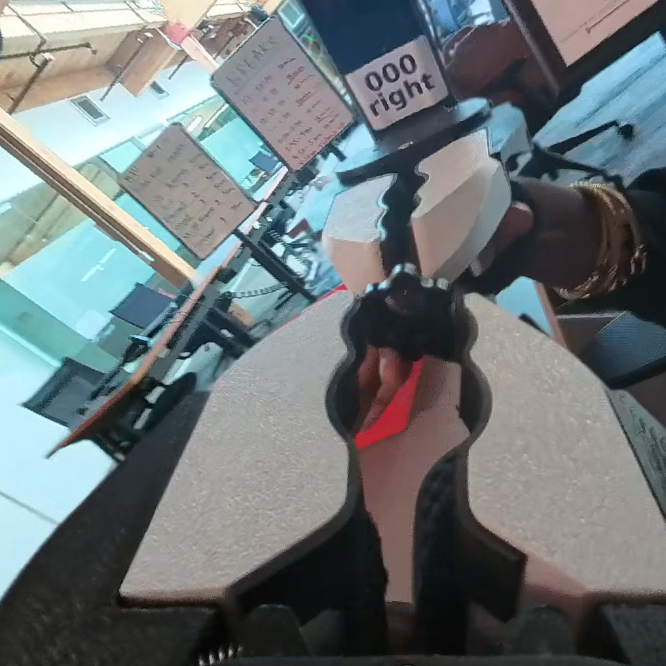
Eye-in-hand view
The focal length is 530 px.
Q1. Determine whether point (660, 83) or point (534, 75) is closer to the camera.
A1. point (534, 75)

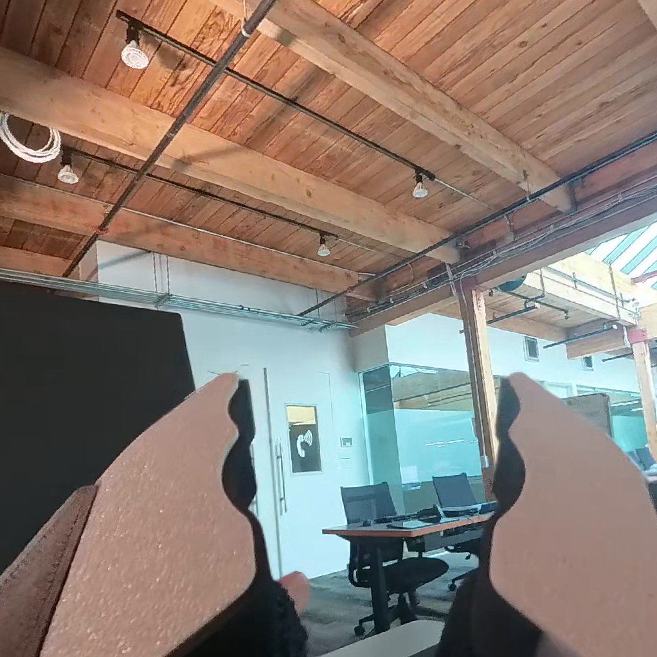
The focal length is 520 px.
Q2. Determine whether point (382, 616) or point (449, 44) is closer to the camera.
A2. point (382, 616)

